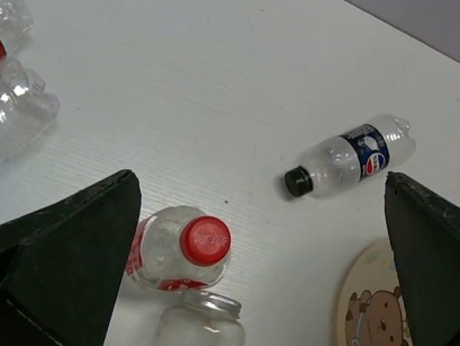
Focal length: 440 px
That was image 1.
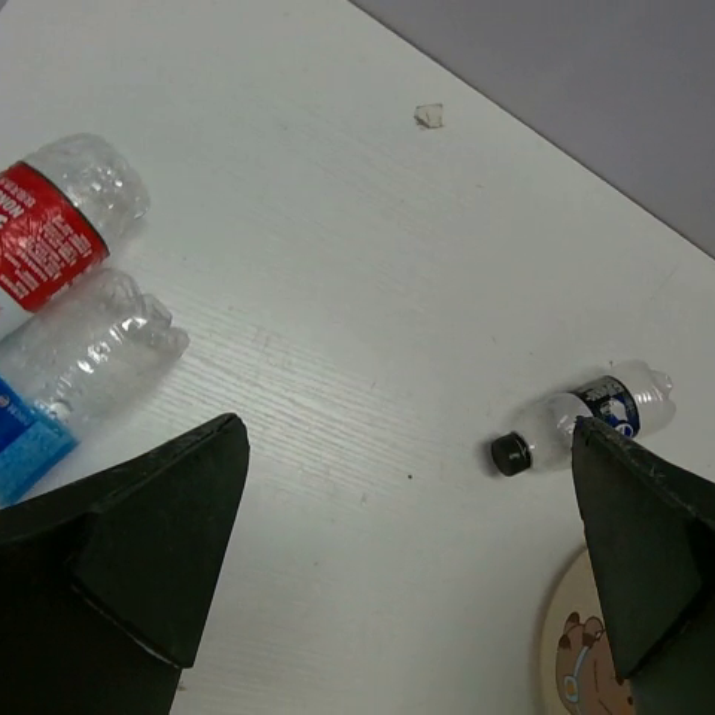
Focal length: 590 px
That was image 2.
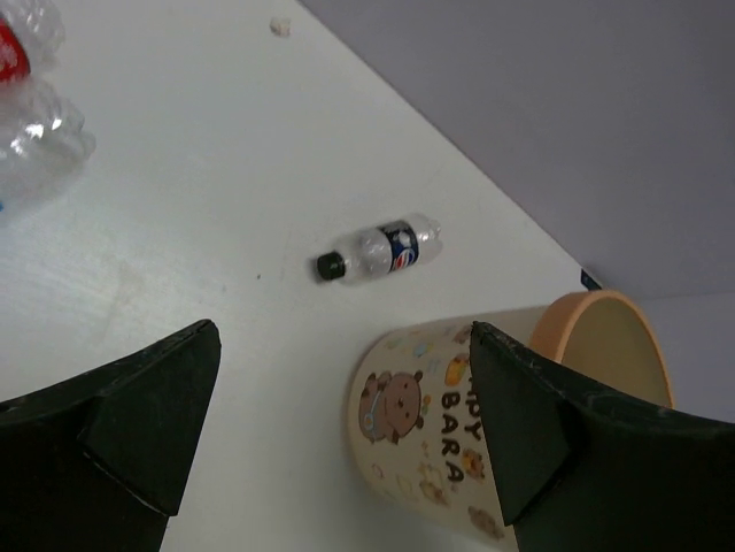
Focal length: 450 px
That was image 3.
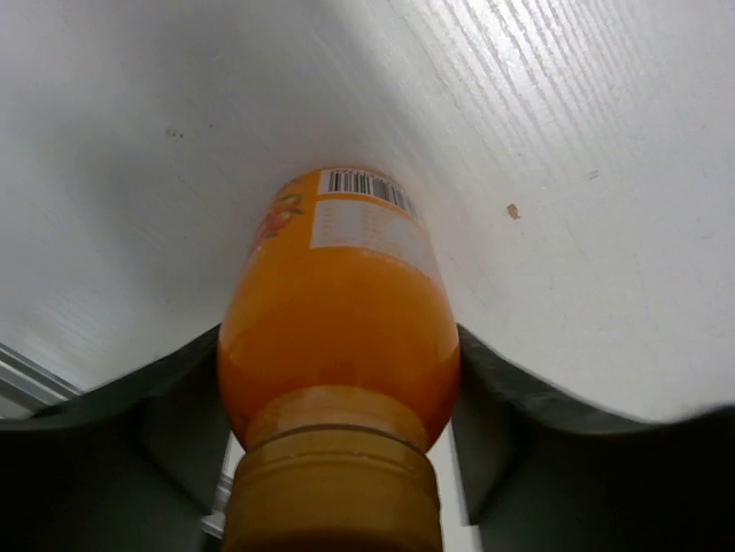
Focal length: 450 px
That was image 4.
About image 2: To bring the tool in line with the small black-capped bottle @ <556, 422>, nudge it right.
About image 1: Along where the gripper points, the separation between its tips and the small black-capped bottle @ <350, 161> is 18.9 cm.
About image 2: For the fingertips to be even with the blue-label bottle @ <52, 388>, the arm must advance 9.2 cm.
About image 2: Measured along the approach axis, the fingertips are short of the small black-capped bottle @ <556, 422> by 16.2 cm.
